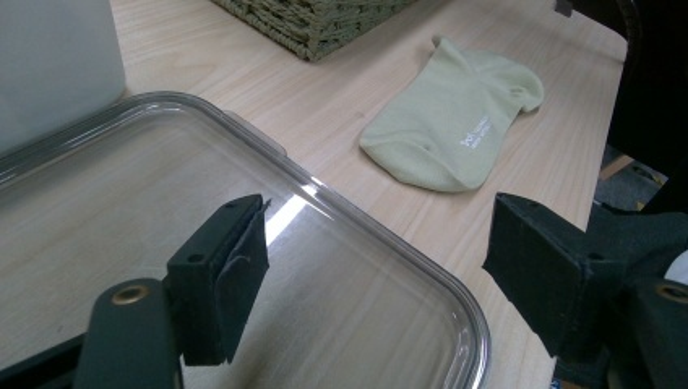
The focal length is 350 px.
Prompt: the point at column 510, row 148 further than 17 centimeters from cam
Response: yes

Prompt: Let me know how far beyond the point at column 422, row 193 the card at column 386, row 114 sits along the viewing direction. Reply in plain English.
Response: I don't see a card.

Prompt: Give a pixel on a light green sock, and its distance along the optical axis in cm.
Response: column 455, row 122, 23.7 centimeters

